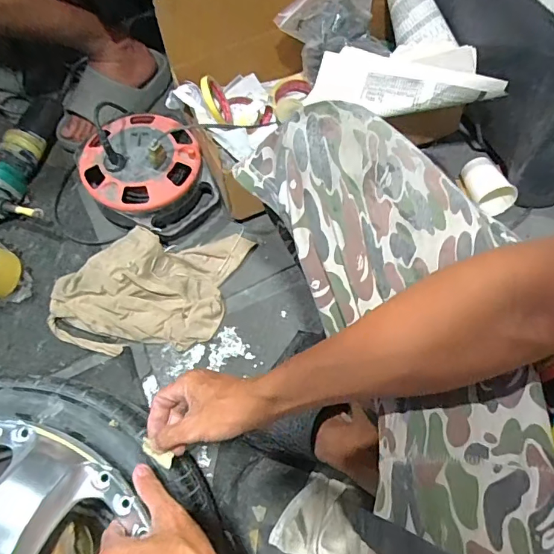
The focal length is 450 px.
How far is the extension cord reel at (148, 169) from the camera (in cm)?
78.4
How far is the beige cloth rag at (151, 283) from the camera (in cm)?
73.8
